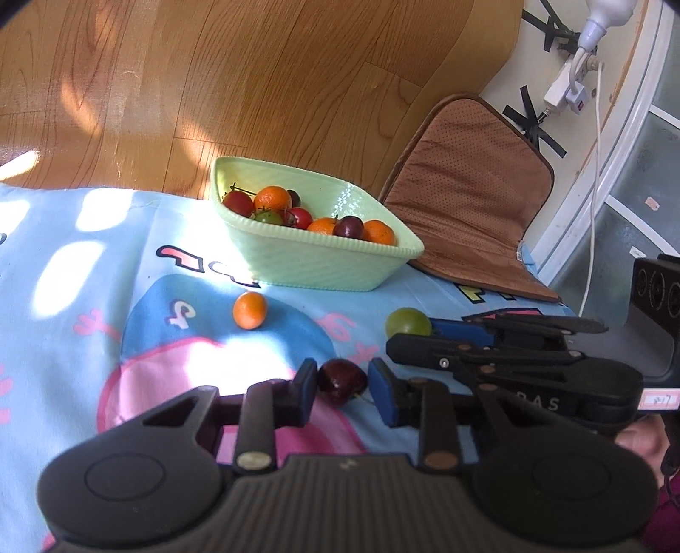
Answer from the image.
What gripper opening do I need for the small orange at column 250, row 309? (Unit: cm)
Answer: About 2.1 cm, judging by the image.
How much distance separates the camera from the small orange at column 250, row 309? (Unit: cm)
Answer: Depth: 17.6 cm.
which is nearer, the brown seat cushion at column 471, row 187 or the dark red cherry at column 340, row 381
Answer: I'd say the dark red cherry.
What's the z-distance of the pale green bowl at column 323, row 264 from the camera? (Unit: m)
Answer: Somewhere near 0.224 m.
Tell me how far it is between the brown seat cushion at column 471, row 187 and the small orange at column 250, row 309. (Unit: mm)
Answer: About 419 mm apart.
